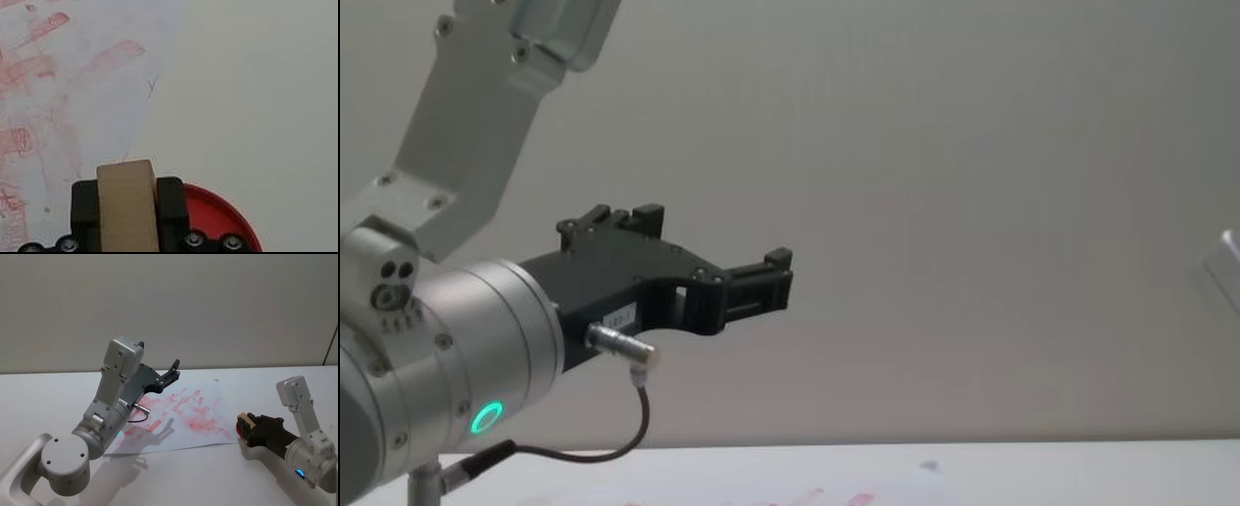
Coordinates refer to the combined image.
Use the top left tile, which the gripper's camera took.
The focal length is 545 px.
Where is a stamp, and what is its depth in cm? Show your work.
Pixel: (129, 238)
Edge pixels: (99, 238), (155, 232)
Apparent span = sqrt((155 - 99)^2 + (238 - 232)^2) = 56 px
Real span ≈ 1.6 cm
Distance = focal length * real span / apparent span = 545 * 1.6 / 56 = 15.6 cm
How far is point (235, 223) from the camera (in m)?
0.20
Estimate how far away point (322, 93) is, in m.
0.25
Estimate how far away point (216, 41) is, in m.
0.27
